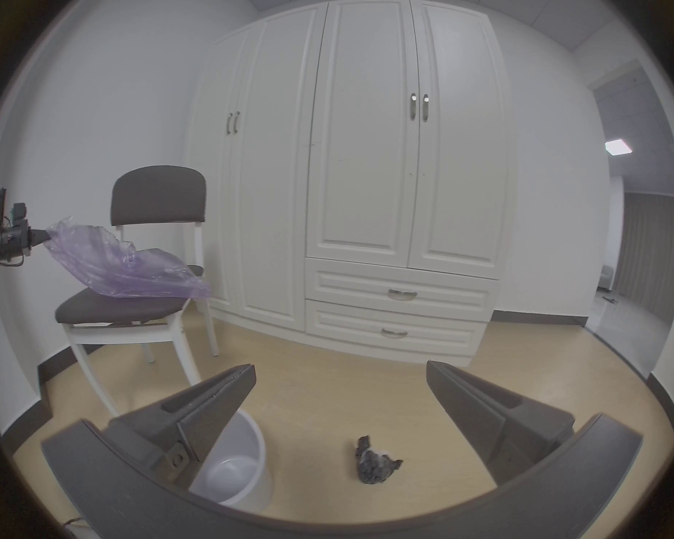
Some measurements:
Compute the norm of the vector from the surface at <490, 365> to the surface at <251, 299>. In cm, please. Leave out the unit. 125.0
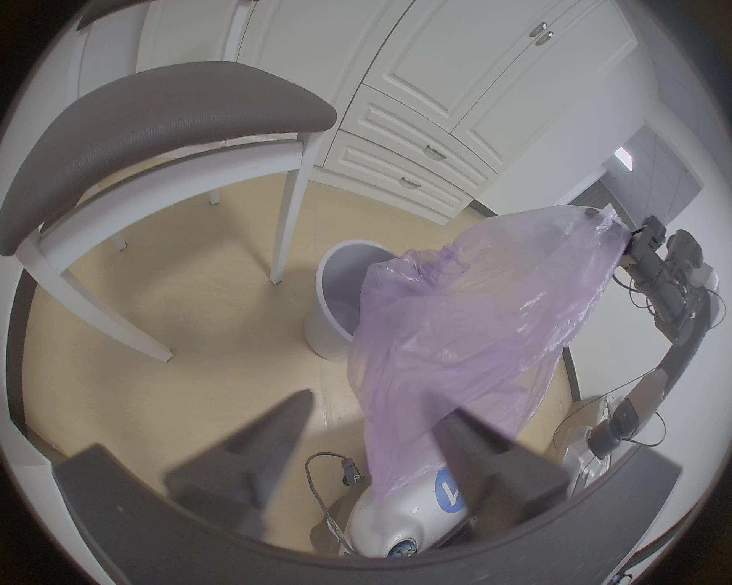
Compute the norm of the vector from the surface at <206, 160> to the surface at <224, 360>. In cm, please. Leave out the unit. 40.2
